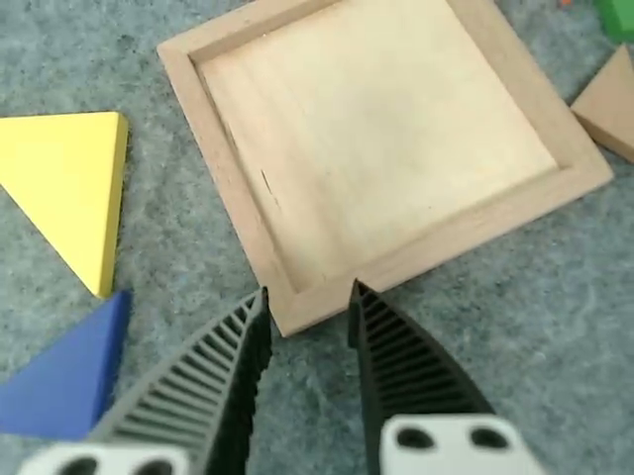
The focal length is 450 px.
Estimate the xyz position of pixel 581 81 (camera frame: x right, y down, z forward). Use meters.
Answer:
(0.089, -0.052, 0.149)

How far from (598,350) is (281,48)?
0.143m

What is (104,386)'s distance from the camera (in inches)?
5.35

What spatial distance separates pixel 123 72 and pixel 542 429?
7.28 inches

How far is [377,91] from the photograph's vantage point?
155 millimetres

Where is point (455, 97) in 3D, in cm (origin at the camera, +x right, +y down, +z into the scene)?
(4.8, -4.8, 15.2)

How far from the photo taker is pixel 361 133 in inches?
6.04

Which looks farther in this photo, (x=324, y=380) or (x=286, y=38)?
(x=286, y=38)

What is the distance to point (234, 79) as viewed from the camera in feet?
0.532

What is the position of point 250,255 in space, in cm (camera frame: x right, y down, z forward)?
(-2.1, 0.6, 14.7)

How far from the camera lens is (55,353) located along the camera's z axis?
14.0 cm

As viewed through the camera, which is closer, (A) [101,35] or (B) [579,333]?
(B) [579,333]

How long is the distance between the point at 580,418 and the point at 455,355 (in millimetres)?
39

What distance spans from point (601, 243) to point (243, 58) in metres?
0.135

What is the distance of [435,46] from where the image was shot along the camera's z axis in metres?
0.156

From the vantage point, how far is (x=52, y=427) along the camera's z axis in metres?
0.133

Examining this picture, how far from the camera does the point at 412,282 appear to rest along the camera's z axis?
143 millimetres

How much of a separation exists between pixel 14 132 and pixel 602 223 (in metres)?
0.202

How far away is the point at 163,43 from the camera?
6.49 inches

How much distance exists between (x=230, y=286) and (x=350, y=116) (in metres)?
0.071

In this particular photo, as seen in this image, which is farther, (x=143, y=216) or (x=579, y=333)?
(x=143, y=216)
